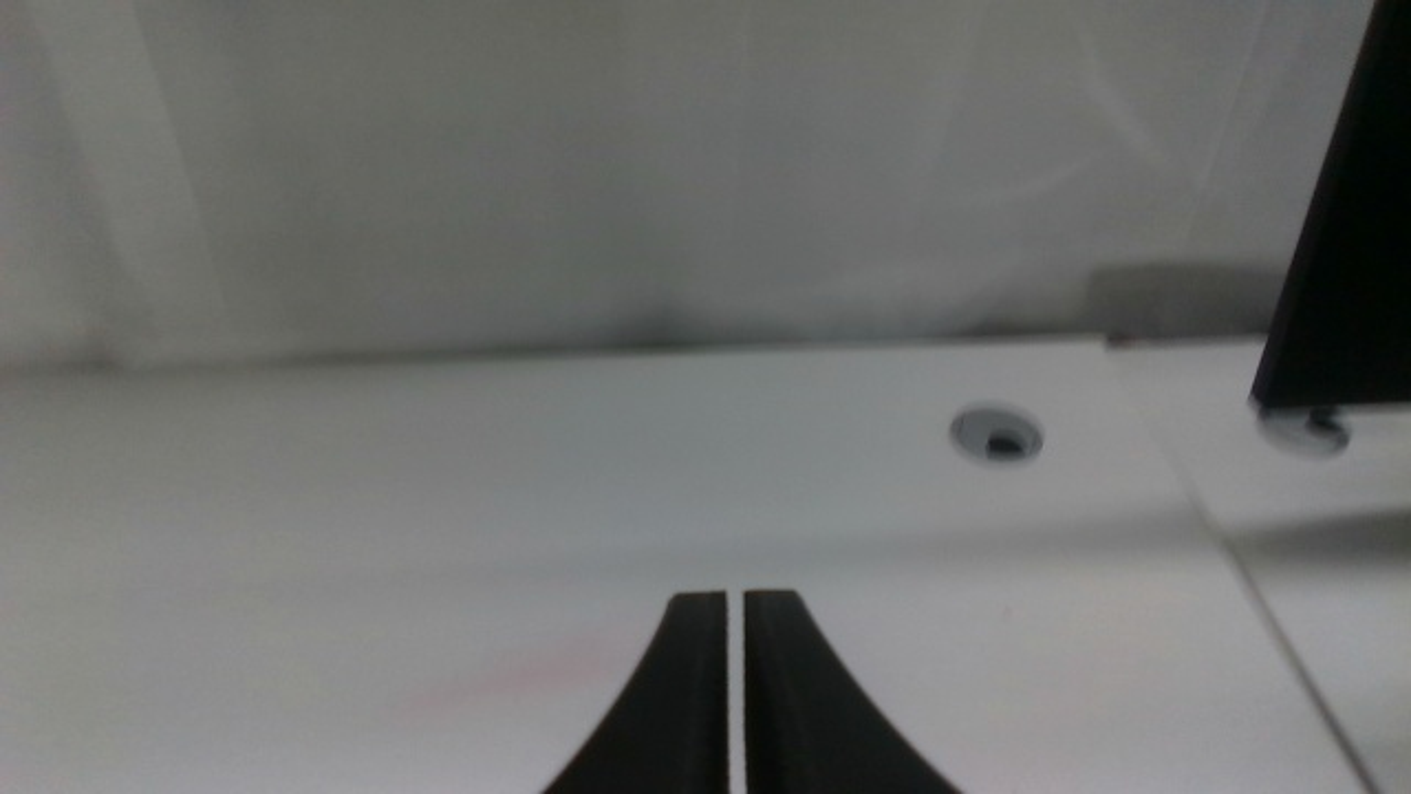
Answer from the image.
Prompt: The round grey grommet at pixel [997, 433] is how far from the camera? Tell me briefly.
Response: From the lens, the round grey grommet at pixel [997, 433] is about 637 mm away.

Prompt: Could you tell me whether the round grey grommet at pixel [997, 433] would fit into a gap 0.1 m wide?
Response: yep

